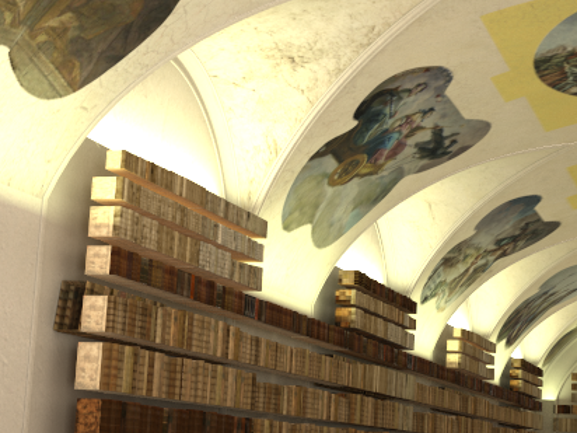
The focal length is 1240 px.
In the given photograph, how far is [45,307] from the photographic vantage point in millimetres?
12314

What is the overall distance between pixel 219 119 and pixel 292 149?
100 centimetres

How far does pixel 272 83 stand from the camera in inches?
612

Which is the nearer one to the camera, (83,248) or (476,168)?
(83,248)

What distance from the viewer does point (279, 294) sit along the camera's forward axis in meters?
18.1

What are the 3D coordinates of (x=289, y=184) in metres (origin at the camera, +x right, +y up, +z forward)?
(0.02, 0.43, 16.65)

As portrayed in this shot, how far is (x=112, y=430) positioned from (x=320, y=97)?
5364 mm

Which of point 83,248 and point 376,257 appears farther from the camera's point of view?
point 376,257

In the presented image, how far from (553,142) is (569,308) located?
17350 mm

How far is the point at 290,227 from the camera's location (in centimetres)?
1750

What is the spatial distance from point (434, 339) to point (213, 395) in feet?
42.0

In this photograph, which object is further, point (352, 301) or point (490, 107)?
point (352, 301)

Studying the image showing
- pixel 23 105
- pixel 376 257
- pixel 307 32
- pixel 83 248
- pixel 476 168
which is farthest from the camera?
pixel 376 257

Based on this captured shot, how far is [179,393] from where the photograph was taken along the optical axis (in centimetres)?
1359

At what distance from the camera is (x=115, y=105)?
45.1 feet

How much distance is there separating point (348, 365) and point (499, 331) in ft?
42.5

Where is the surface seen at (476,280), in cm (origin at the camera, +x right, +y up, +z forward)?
(408, -139, 2665)

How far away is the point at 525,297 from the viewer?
30.9 metres

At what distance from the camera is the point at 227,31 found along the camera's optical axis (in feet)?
48.2

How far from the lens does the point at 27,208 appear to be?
39.0 ft

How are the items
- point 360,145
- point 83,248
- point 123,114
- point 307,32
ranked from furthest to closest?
point 360,145 > point 307,32 > point 123,114 > point 83,248

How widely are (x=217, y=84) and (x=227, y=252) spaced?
2230 mm

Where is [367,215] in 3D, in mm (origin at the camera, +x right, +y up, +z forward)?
(1246, 20, 19460)
